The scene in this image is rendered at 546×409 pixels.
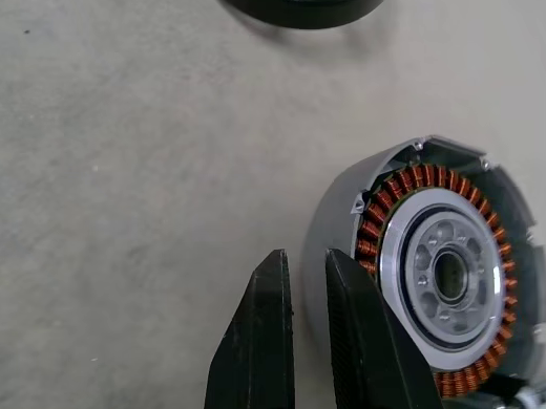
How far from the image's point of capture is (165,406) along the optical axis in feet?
0.351

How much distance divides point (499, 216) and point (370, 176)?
5.8cm

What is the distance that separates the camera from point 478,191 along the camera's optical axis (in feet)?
0.446

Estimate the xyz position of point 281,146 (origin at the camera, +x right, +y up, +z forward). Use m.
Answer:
(0.003, 0.020, 0.143)

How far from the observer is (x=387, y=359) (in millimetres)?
67

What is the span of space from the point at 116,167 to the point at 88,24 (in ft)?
0.157

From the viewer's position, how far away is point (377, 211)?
118 mm

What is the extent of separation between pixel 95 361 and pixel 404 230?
91 millimetres

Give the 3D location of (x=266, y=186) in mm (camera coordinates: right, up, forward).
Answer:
(-2, 6, 137)

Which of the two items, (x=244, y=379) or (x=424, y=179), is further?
(x=424, y=179)

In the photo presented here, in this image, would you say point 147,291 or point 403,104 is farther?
point 403,104

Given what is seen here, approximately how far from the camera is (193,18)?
143 millimetres

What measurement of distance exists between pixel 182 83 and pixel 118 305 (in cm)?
7.3

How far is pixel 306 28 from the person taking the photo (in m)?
0.144

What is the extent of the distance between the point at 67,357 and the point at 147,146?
62 mm

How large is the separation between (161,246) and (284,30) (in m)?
0.095

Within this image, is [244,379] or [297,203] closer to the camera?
[244,379]

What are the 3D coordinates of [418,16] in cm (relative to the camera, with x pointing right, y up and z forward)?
(6.4, 8.4, 18.3)

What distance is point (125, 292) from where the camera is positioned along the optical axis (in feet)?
0.365

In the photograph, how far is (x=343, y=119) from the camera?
0.515 feet

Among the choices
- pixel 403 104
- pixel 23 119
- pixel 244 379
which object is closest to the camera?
pixel 244 379

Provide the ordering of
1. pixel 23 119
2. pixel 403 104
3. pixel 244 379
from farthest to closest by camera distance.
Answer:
1. pixel 403 104
2. pixel 23 119
3. pixel 244 379

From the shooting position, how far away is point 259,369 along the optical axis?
2.55 inches
